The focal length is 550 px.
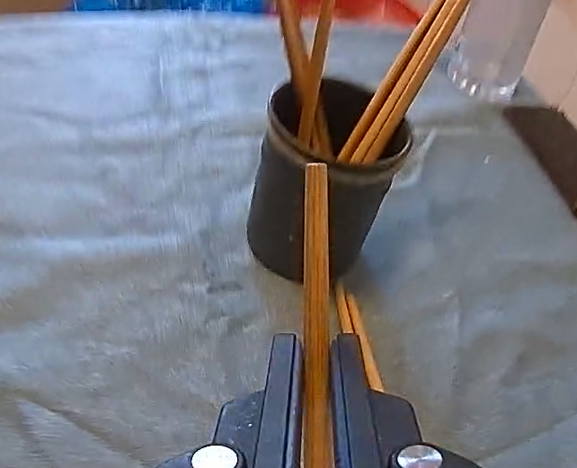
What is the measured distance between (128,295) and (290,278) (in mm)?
99

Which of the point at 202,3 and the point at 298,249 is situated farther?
the point at 202,3

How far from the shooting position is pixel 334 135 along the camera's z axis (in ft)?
1.075

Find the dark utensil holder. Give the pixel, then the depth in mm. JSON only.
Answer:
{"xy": [358, 215], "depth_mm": 304}

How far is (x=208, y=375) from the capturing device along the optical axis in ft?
0.936

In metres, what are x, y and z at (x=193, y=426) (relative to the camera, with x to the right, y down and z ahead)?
(-0.048, 0.096, 0.263)

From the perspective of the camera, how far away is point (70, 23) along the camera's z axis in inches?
20.48

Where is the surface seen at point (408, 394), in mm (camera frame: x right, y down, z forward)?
(66, 90, 294)

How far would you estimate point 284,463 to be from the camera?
3.23 inches

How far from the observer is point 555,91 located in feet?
2.331

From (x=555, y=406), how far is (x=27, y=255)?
13.26 inches

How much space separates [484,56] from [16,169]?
17.91 inches

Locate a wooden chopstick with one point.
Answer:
(315, 257)

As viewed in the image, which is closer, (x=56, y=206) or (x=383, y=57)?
(x=56, y=206)

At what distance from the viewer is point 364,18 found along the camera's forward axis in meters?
0.979

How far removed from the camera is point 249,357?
0.296m

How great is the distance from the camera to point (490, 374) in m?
0.311

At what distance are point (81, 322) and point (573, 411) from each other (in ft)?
0.976

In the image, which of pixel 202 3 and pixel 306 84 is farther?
pixel 202 3

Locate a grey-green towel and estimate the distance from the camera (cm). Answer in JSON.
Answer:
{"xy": [8, 239], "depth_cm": 32.0}
